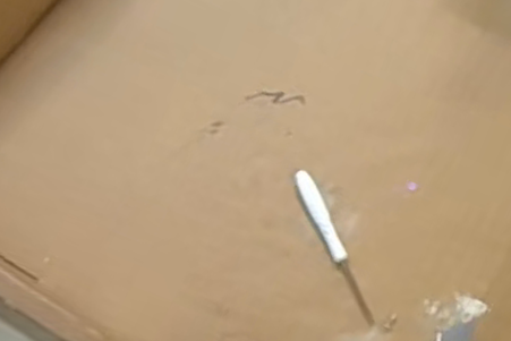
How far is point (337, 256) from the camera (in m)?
0.404
